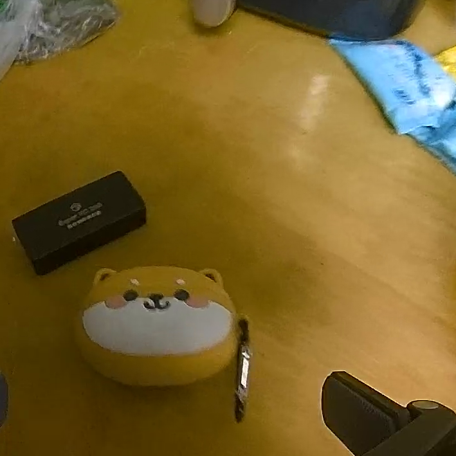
Query: How far does the camera sit from the black box at [78, 221], in millimeters? A rough figure will do. Answer in a sentence.
Result: It's 251 millimetres away.
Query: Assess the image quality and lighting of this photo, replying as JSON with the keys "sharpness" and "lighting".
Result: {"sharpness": "somewhat soft and blurry", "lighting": "warm indoor light with glare on the tabletop"}
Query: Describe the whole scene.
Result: A yellowish wooden tabletop holds a rounded orange and white case with a cartoon animal face, with a black rectangular box behind it to the left. Blue and yellow packaging lies at the upper right, clear plastic is at the upper left, and part of a dark object is visible at the top edge. Dark gripper parts show at the bottom edges of the photo.
Query: What is the maximum extent of the black box at [78, 221], in millimeters? A rough figure will do. Tell me briefly.
Result: Best guess, 69 millimetres.
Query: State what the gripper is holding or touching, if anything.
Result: The gripper doesn't appear to be holding or touching anything.
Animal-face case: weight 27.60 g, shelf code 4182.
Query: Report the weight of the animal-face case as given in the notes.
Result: The animal-face case weighs 27.60 g.
